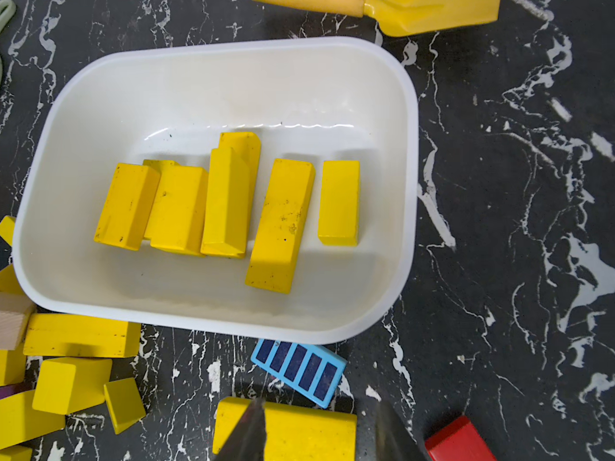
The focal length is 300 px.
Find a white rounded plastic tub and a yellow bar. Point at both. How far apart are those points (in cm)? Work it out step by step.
White rounded plastic tub: pixel (322, 94), depth: about 20.9 cm
Yellow bar: pixel (278, 236), depth: about 20.7 cm
Gap across the image: about 9.8 cm
Depth gap = 20.9 - 20.7 = 0.2 cm
Total distance = sqrt(gap across the image^2 + depth gap^2) = sqrt(9.8^2 + 0.2^2) = 9.8 cm
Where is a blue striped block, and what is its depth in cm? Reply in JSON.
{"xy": [304, 366], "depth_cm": 19.1}
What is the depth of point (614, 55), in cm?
21.0
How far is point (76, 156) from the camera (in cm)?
21.6
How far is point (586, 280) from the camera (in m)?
0.185
